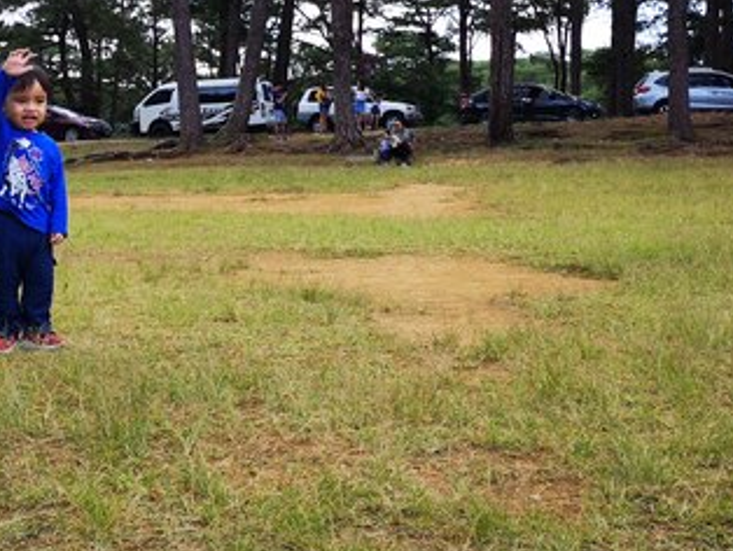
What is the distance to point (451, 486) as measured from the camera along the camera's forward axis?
292 centimetres

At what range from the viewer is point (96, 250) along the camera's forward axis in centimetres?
836

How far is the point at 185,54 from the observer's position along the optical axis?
22.3 m

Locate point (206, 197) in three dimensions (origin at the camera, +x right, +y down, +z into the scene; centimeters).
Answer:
(-256, -126, 1424)

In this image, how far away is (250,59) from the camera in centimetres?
2234

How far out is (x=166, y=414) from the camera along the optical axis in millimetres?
3596

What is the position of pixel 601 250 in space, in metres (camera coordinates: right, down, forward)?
(1.96, -0.22, 7.60)

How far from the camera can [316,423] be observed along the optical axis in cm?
348

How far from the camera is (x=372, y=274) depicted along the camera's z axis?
6.92 meters

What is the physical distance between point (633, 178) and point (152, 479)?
12.4 m

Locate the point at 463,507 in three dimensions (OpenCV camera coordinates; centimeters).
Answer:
(28, 68, 274)

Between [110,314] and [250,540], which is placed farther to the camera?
[110,314]

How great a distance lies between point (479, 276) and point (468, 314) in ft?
4.41

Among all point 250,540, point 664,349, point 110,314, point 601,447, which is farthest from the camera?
point 110,314

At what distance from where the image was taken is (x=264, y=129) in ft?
101

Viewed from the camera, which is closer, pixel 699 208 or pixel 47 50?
pixel 699 208

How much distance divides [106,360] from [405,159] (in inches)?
580

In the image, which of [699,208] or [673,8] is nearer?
[699,208]

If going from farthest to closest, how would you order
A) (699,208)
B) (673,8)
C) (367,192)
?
1. (673,8)
2. (367,192)
3. (699,208)

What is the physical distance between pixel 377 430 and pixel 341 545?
0.90m

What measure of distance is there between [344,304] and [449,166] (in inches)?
487

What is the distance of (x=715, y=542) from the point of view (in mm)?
2583

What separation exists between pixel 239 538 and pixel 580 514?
39.0 inches
